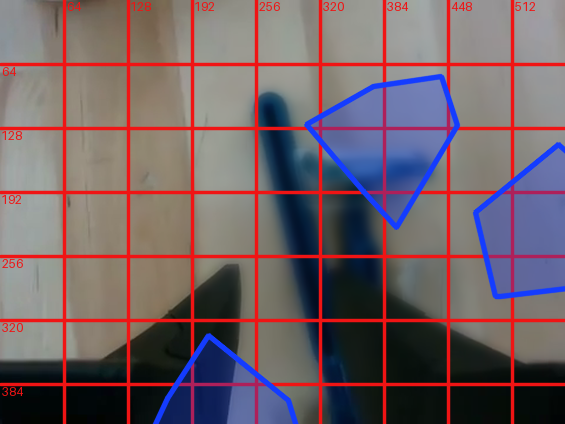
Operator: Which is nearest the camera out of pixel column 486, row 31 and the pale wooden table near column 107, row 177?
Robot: The pale wooden table near column 107, row 177 is in front.
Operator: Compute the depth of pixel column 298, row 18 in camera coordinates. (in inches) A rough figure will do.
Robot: 5 inches, roughly.
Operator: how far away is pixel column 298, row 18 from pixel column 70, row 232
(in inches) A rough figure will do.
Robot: Looks like 4 inches.
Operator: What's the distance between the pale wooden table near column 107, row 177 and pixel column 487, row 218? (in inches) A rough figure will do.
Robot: About 5 inches.
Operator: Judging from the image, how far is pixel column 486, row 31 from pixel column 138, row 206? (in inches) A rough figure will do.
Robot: About 5 inches apart.
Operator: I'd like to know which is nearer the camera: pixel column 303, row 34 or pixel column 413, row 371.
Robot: Pretty sure it's pixel column 413, row 371.
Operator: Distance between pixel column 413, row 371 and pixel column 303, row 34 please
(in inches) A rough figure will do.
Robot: approx 4 inches
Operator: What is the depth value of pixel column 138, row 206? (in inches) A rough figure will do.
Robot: I'd say 5 inches.
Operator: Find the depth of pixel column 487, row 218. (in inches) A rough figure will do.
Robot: It's about 5 inches away.
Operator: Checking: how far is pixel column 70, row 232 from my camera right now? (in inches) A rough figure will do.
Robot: That's 5 inches.
